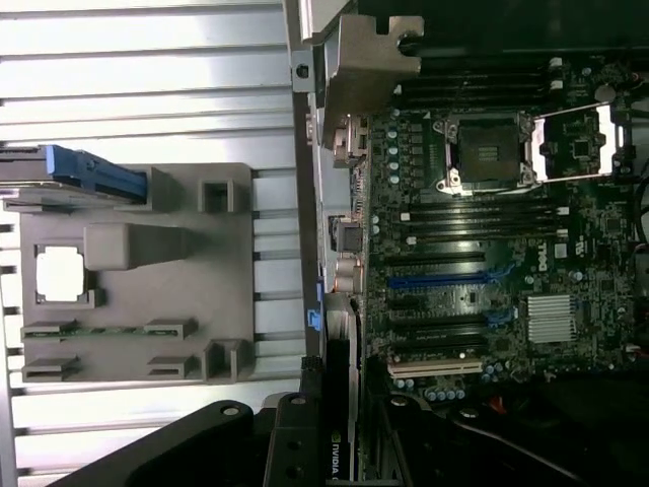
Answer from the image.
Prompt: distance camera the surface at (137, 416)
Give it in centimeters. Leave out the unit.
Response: 39.0

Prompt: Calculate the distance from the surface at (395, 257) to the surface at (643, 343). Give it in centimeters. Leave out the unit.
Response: 25.9

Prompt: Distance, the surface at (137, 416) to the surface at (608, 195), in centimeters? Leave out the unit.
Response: 50.7

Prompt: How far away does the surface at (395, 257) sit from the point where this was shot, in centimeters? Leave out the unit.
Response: 37.4

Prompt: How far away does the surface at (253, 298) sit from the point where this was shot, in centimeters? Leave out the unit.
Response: 38.8

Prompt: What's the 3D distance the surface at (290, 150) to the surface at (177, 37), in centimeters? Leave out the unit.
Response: 15.4

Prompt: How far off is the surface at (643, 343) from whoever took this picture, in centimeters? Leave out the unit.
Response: 38.5

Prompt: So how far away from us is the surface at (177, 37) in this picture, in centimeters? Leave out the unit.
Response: 38.2

